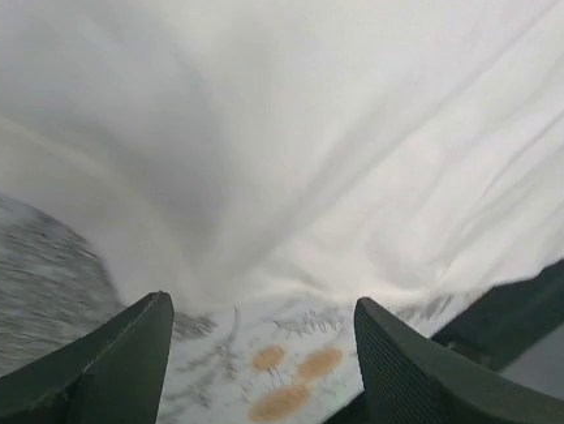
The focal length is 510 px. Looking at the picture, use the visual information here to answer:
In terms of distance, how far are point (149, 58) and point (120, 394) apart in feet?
0.30

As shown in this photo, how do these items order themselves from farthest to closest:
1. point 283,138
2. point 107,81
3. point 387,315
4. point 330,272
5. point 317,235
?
point 330,272
point 317,235
point 283,138
point 107,81
point 387,315

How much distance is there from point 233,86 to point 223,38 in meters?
0.02

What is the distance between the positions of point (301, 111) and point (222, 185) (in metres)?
0.04

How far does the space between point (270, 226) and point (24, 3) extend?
0.371 ft

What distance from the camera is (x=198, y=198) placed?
181 millimetres

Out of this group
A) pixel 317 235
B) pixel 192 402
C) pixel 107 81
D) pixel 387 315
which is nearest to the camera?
pixel 387 315

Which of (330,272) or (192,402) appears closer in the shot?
(330,272)

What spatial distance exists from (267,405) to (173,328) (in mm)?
108

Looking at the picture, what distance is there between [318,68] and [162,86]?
50 millimetres

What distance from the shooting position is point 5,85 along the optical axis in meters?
0.13

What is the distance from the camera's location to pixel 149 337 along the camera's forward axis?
0.12 m

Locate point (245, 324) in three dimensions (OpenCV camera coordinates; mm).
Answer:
(-17, 53, 239)

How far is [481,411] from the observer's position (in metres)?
0.07

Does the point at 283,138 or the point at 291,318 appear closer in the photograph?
the point at 283,138

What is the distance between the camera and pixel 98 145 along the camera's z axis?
153mm

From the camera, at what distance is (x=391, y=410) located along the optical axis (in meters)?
0.10

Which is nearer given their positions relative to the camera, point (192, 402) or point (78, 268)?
point (78, 268)

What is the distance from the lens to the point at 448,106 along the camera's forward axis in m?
0.20

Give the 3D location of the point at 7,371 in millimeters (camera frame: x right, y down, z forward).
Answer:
(-113, 65, 200)

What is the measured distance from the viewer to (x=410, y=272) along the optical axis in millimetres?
261

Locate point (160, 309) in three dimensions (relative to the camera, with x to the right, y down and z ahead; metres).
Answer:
(-0.033, 0.027, 0.137)

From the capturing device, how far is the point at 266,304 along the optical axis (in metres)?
0.23
